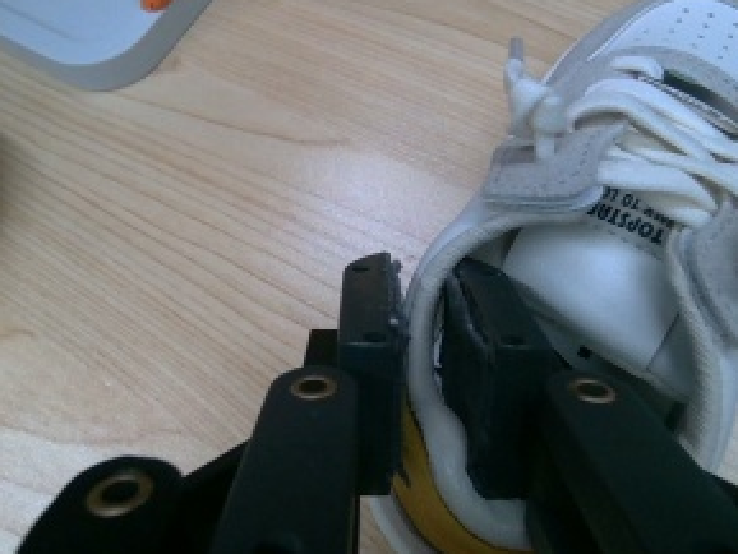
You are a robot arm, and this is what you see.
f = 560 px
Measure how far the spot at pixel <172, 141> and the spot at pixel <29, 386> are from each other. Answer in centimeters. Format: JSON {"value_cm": 8.2}
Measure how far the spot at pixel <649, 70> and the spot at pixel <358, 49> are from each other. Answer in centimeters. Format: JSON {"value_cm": 10.8}
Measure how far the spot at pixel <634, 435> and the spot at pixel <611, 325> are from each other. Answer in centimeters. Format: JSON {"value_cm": 3.0}
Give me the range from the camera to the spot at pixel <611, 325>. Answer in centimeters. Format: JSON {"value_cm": 8.9}
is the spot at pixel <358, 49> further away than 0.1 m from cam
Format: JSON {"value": true}
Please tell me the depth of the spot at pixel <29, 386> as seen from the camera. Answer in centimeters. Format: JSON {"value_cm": 15.1}
